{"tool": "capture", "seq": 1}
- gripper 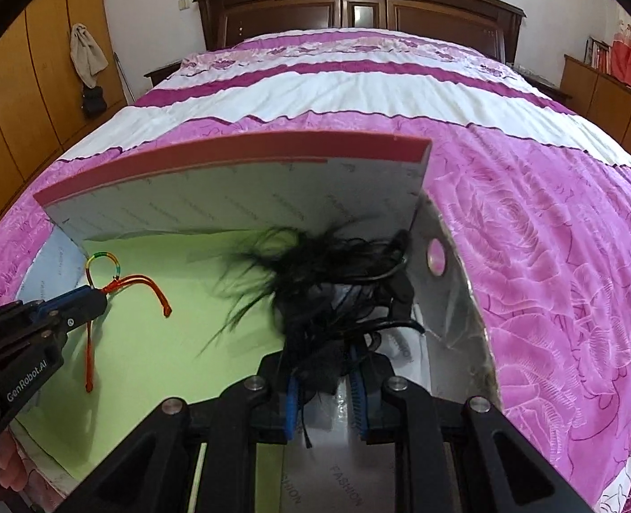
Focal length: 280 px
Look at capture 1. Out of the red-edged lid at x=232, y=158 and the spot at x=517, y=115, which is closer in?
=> Should be the red-edged lid at x=232, y=158.
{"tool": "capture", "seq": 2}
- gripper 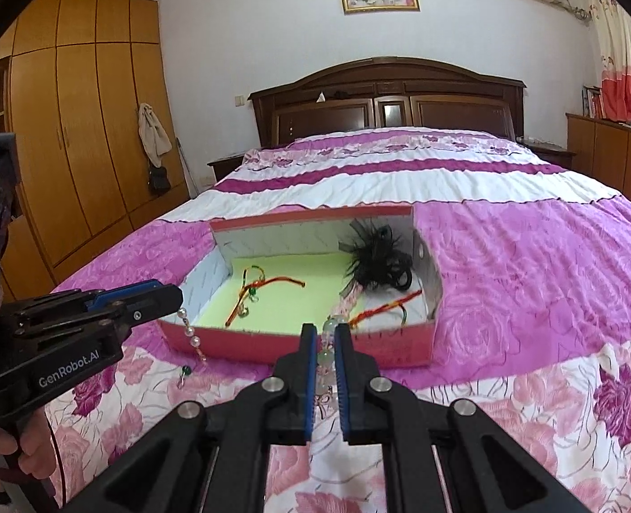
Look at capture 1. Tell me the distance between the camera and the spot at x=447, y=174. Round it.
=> Around 0.21 m.
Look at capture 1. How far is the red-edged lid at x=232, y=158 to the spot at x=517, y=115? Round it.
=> Around 0.55 m, point to point.
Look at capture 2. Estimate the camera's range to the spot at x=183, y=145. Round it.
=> About 2.21 m.
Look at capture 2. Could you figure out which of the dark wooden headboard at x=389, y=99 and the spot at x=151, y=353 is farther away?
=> It's the dark wooden headboard at x=389, y=99.
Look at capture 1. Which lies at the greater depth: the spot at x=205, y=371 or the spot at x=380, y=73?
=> The spot at x=380, y=73 is further away.
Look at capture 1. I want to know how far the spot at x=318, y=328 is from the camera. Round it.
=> Maybe 0.11 m.
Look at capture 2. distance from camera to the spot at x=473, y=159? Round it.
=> Its depth is about 0.87 m.
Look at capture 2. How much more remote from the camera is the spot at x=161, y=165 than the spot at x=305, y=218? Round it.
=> Roughly 1.66 m.
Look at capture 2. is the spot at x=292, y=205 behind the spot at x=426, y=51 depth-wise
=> no
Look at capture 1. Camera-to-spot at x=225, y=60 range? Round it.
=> About 0.87 m from the camera.
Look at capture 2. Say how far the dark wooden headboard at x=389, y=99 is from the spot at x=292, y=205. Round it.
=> 1.51 m or so.
